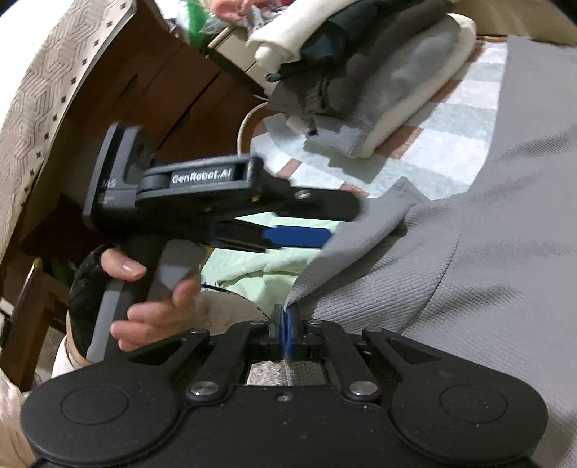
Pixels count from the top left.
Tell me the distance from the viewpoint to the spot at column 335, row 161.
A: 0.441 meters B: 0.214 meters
A
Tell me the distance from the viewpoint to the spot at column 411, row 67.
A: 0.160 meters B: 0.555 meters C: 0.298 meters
C
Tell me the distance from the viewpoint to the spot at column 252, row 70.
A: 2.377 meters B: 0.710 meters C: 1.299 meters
B
